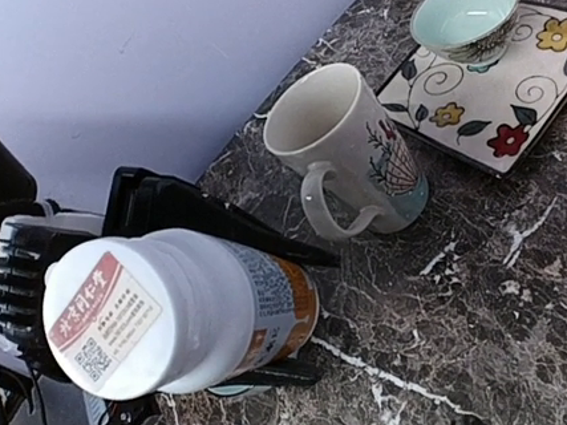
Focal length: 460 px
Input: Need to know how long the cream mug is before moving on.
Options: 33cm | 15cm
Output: 15cm
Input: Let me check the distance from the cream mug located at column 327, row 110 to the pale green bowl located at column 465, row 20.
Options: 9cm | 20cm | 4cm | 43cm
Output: 20cm
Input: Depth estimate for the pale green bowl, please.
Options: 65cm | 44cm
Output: 44cm
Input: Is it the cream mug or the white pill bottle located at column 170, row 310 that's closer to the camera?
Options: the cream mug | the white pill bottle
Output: the white pill bottle
